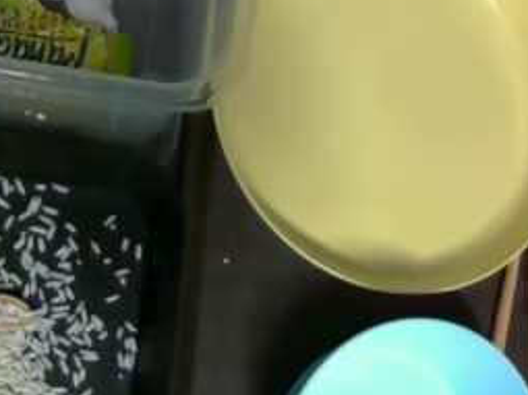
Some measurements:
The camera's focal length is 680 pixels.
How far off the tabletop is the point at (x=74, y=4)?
16 millimetres
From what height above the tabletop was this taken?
289 millimetres
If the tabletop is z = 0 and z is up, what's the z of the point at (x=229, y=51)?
101 millimetres
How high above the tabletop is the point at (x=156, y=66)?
16 millimetres
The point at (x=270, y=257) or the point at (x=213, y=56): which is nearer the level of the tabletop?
The point at (x=270, y=257)
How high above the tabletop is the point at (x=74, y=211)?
0 millimetres
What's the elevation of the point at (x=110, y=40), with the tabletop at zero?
17 millimetres
